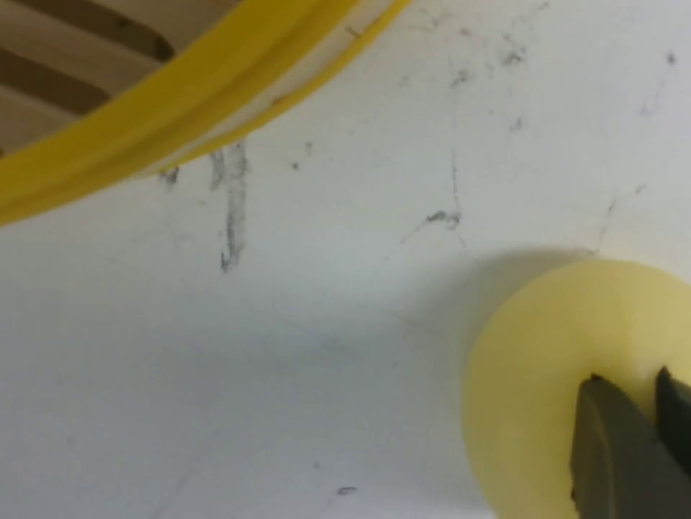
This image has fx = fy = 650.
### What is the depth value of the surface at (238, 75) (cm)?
roughly 7.0 cm

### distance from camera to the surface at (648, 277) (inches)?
roughly 4.7 in

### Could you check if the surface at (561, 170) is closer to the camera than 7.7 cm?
no

